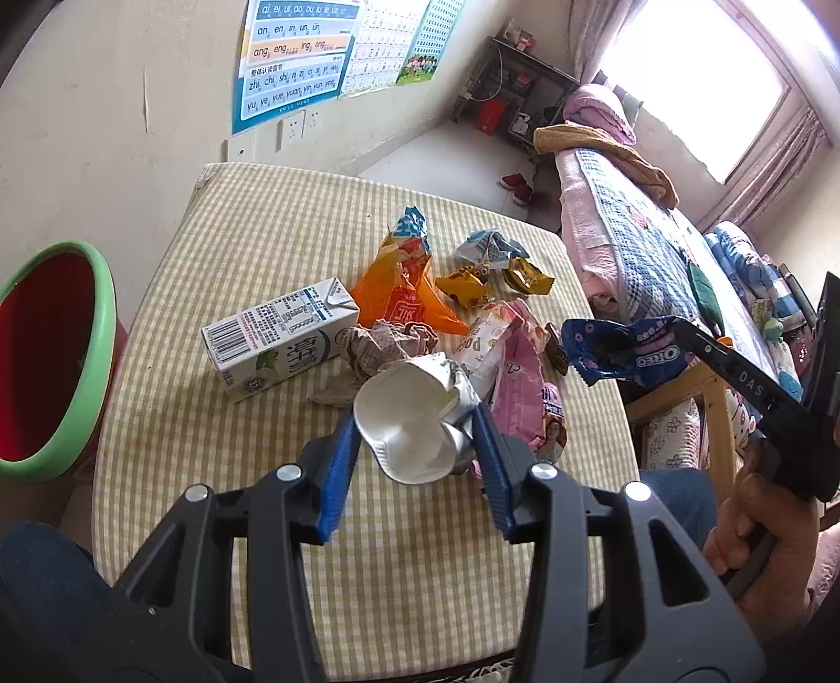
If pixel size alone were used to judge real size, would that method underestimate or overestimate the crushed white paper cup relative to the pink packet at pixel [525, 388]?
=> overestimate
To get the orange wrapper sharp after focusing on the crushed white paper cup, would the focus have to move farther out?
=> yes
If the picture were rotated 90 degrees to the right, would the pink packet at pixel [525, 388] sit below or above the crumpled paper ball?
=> below
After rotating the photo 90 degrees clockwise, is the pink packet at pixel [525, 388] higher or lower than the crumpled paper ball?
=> lower
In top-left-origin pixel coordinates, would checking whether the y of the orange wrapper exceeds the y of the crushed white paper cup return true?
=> no
